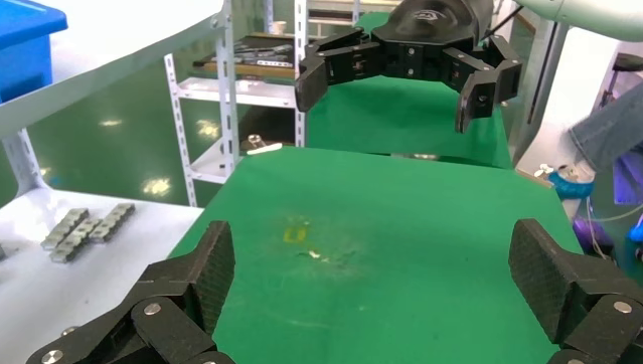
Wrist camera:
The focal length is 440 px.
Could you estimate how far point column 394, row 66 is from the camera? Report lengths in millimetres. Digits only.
330

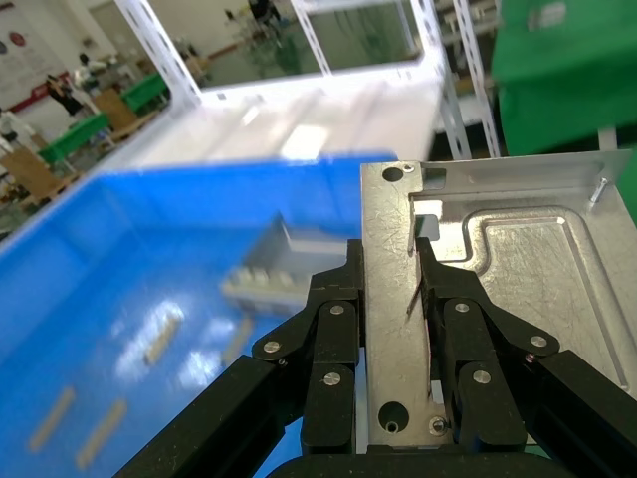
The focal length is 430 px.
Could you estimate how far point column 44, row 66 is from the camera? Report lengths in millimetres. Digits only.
5977

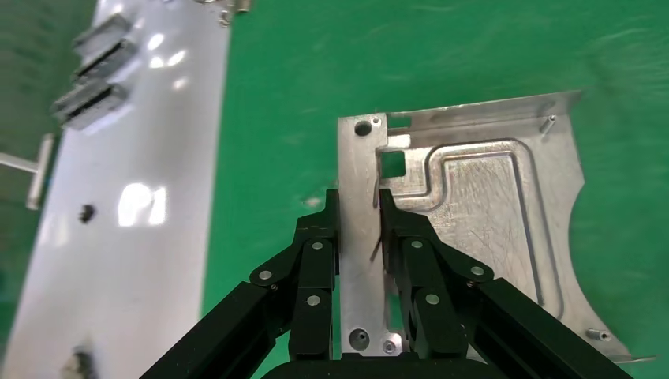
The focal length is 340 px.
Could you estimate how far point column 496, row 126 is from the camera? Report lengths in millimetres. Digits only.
176

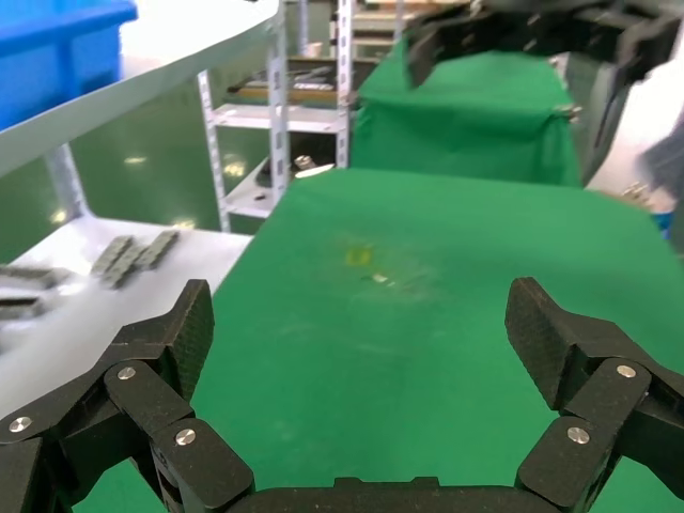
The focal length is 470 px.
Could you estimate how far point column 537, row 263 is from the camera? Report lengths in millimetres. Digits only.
626

